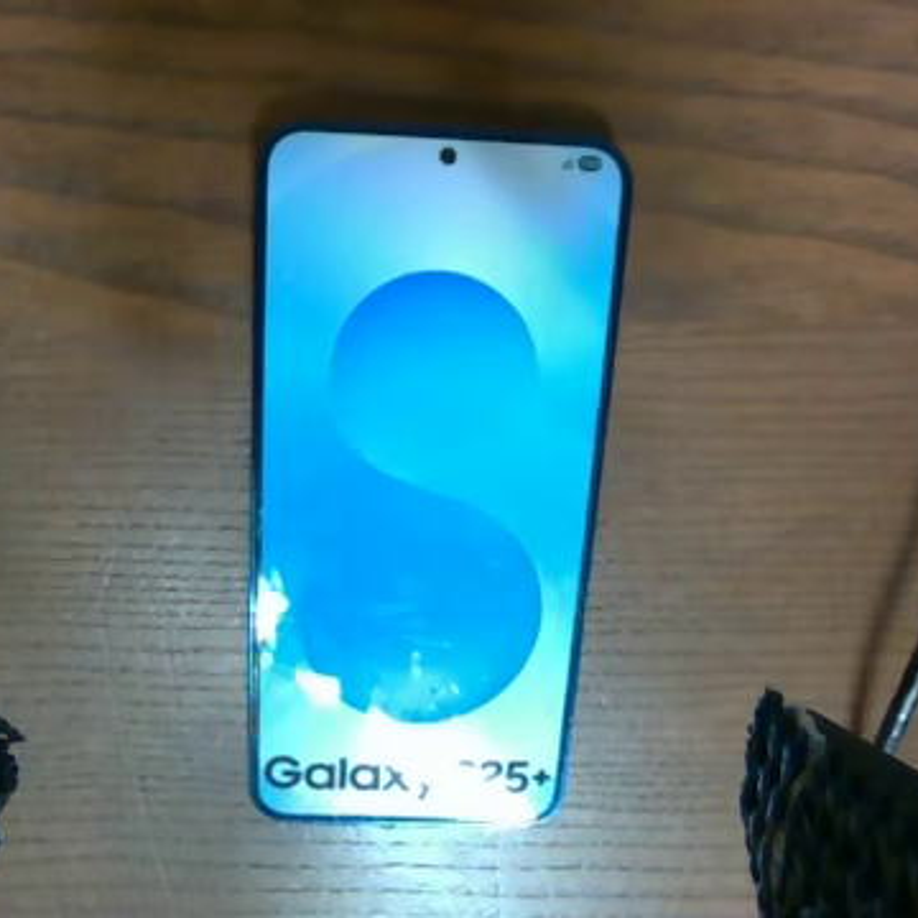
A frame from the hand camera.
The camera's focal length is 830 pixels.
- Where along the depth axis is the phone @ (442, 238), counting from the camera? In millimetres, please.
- The phone @ (442, 238) sits about 166 millimetres away.
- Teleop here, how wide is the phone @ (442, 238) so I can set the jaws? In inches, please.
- Around 2.9 inches across.
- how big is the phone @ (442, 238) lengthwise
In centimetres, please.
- Best guess, 15.3 centimetres.
